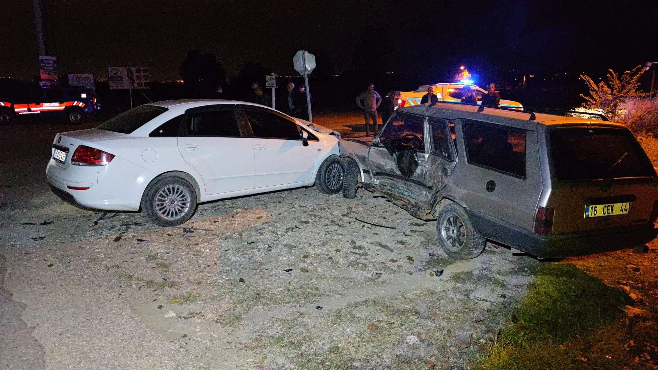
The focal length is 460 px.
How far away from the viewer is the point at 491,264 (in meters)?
5.15

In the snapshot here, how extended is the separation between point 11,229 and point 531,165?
629 cm

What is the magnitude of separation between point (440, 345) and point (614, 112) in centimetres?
1178

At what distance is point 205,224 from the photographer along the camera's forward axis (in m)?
6.25

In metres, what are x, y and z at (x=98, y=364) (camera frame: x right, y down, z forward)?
(-1.64, 1.28, 3.25)

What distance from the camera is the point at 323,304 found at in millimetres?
4199

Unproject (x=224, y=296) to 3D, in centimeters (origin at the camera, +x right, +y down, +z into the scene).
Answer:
(-99, 106, 430)

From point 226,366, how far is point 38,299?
2.11m

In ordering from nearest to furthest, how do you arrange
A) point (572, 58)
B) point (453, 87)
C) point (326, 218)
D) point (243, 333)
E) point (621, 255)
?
point (243, 333)
point (621, 255)
point (326, 218)
point (453, 87)
point (572, 58)

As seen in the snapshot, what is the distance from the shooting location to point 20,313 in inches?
153

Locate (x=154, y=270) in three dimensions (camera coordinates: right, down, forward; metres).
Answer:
(-1.84, 0.91, 4.81)

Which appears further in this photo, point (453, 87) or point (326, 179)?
point (453, 87)

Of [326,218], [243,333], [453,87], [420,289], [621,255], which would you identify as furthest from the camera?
[453,87]

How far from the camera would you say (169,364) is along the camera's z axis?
129 inches

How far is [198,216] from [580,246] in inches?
192

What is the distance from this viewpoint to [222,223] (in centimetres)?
634

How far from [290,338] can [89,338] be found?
1.57 m

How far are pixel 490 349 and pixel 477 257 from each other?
6.56ft

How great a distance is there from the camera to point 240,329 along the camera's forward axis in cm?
376

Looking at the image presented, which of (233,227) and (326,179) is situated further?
(326,179)

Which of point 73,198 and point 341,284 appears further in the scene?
point 73,198

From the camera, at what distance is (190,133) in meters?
6.16

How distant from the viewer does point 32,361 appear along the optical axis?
10.6 ft
